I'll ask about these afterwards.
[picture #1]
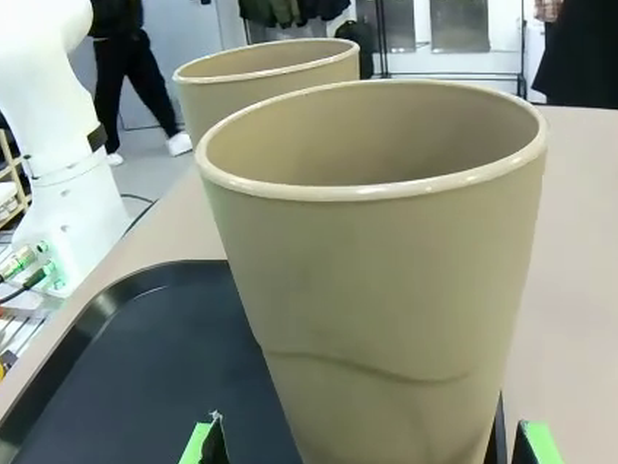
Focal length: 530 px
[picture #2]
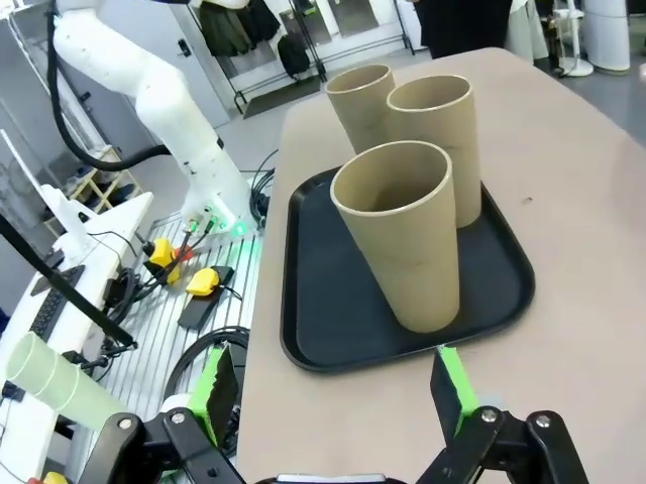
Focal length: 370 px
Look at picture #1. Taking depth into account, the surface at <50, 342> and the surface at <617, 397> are 35 cm apart.
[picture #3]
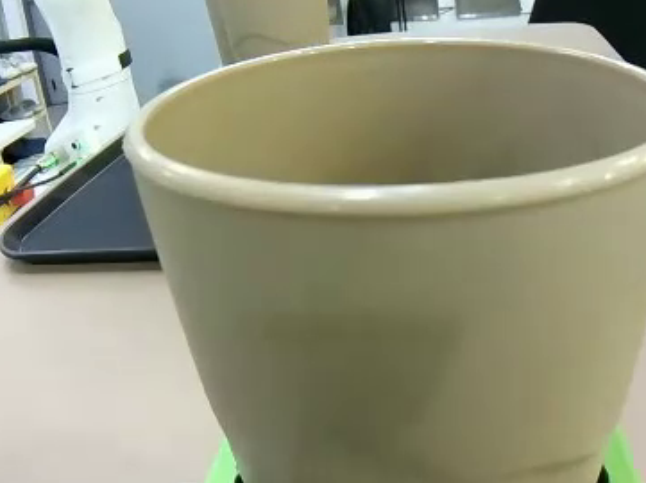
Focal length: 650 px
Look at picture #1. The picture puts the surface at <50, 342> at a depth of 34 cm.
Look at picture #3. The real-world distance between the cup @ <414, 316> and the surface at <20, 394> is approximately 32 cm.
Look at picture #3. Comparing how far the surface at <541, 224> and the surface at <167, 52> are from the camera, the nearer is the surface at <541, 224>.
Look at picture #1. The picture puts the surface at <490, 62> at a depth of 374 cm.
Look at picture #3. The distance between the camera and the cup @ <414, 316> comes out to 6 cm.
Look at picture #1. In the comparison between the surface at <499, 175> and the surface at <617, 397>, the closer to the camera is the surface at <499, 175>.
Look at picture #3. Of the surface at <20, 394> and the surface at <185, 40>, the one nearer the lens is the surface at <20, 394>.
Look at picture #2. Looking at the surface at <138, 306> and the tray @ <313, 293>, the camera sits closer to the tray @ <313, 293>.
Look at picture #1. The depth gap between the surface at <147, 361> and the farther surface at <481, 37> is 336 cm.
